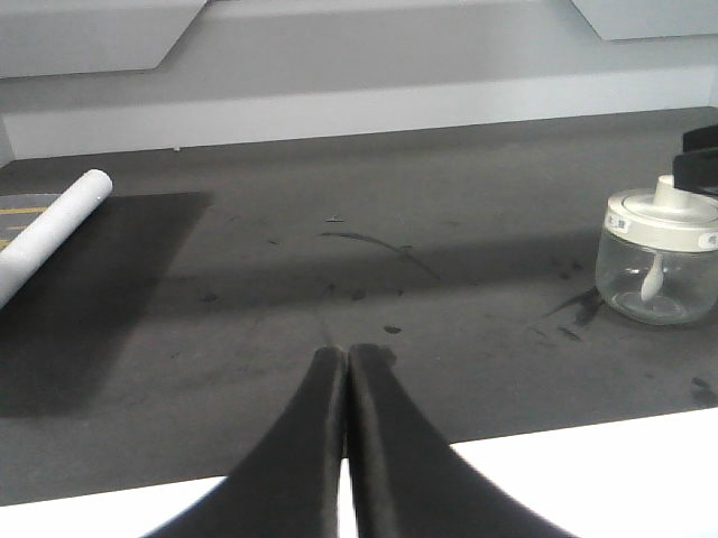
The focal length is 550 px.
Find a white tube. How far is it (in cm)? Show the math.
Location: (36, 243)
Endpoints: (33, 222), (58, 245)
Size in the image = √((58 - 33)² + (245 - 222)²) = 34 px
Actual size ≈ 3.2 cm
Depth = focal length × actual size / size in the image = 550 × 3.2 / 34 = 51.8 cm
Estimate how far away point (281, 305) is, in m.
0.46
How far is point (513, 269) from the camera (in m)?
0.49
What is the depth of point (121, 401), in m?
0.36
